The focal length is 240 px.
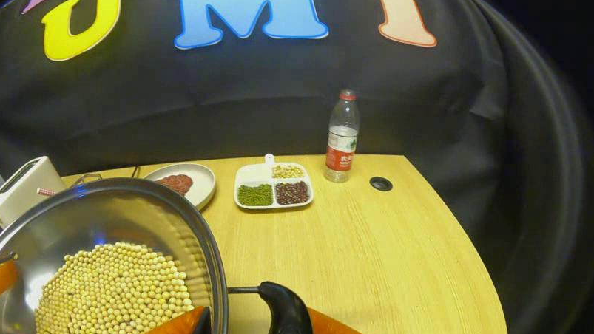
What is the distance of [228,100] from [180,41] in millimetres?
215

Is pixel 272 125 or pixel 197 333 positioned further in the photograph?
pixel 272 125

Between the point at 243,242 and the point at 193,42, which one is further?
the point at 193,42

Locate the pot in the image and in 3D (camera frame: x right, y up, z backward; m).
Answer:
(97,287), at (-0.171, -0.113, -0.125)

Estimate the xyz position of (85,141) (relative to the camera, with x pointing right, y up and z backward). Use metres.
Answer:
(-0.597, 0.126, -0.487)

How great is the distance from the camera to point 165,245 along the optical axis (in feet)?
0.550

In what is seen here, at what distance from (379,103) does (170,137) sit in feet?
1.818

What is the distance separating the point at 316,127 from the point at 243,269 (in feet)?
1.411

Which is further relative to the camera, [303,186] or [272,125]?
[272,125]

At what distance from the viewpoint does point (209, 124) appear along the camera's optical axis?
0.567m

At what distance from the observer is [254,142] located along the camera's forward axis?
0.610 meters

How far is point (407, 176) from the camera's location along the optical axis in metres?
0.566

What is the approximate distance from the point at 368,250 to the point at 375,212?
4.19 inches

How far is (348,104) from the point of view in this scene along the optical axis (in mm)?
461

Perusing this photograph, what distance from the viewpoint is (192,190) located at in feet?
1.610

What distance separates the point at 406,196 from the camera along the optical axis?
49.0cm

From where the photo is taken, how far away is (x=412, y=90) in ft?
1.841

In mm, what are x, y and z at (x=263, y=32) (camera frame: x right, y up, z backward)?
(-52, 359, -467)

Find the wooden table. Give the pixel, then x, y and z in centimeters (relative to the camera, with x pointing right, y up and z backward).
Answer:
(385, 264), at (14.7, -16.3, -32.7)
